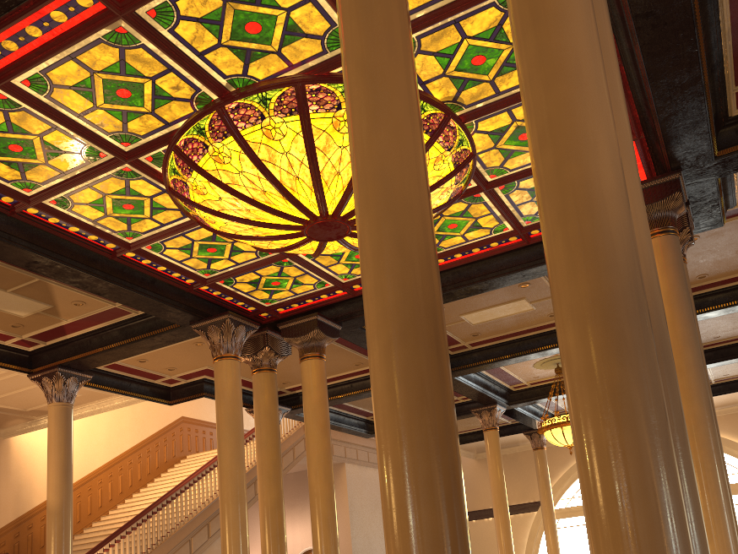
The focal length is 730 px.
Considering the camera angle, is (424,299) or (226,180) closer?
(424,299)

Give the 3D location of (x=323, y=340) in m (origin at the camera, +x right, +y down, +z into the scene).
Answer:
(-0.62, 0.89, 10.24)

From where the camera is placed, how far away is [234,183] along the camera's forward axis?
6784 millimetres

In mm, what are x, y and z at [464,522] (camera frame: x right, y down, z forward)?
(394, 970, 2803)

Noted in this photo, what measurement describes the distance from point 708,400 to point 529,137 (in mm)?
4826

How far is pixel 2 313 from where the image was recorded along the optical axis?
9.92 m

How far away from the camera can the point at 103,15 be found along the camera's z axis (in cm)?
544

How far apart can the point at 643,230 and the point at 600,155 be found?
0.87m

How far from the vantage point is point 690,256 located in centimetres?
1030

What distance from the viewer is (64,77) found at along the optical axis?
598 cm

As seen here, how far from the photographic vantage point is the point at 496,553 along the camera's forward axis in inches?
937

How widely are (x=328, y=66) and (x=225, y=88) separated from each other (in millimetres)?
854

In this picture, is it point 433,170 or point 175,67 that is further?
point 433,170

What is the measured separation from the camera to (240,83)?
6.21m

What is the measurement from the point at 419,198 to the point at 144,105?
379 cm

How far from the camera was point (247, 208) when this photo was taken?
7038mm

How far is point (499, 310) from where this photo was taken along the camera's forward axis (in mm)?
11573

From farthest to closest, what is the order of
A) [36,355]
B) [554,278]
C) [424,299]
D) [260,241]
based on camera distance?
[36,355] > [260,241] > [424,299] > [554,278]

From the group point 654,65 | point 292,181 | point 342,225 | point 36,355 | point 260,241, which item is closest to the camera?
point 654,65

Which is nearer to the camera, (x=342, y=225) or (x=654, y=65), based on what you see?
(x=654, y=65)

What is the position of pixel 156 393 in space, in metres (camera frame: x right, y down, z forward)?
(-3.86, 2.14, 13.47)

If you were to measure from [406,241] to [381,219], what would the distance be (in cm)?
15

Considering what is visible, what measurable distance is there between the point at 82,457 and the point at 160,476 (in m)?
2.56
